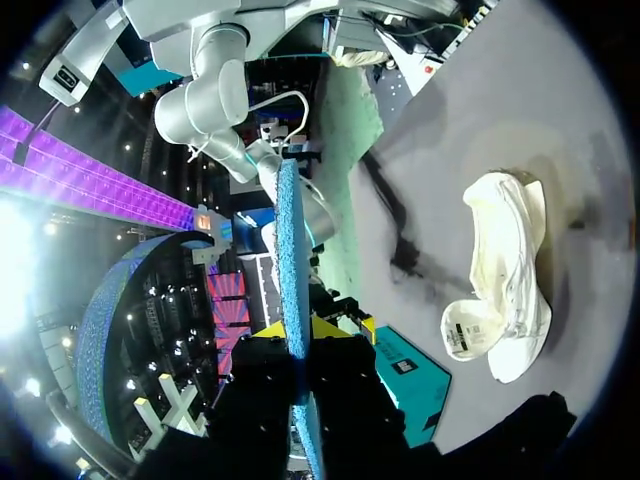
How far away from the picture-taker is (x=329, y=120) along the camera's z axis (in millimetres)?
3585

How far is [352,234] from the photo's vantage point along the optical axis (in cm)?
343.3

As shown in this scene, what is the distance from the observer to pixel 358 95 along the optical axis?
2.192 meters

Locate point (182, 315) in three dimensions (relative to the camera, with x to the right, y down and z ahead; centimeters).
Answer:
(-414.1, 242.8, 551.3)

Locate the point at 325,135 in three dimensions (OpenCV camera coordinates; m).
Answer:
(0.269, -2.163, 4.044)

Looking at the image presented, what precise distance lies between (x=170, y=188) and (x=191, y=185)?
39.27 inches

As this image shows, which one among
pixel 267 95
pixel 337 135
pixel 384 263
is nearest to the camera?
pixel 384 263

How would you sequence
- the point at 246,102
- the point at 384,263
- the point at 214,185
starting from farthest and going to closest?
the point at 214,185
the point at 384,263
the point at 246,102

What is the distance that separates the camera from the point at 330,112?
346.6 centimetres

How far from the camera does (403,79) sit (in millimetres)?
1270

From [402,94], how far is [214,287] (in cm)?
736.3

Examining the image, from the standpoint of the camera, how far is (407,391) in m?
0.323

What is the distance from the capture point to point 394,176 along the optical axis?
0.542 m

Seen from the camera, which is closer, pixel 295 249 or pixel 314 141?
pixel 295 249

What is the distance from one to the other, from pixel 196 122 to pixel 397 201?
521mm

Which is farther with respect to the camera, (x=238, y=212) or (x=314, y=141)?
(x=238, y=212)

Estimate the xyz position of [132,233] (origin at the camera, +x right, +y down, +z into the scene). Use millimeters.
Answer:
(-4634, -148, 3988)

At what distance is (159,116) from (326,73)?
4.265 metres

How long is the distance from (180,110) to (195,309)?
24.690ft

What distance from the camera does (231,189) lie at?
6434 mm

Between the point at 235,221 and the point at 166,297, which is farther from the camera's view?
the point at 235,221

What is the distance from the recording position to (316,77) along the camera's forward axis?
3.807 meters

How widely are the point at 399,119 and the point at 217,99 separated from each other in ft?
1.404
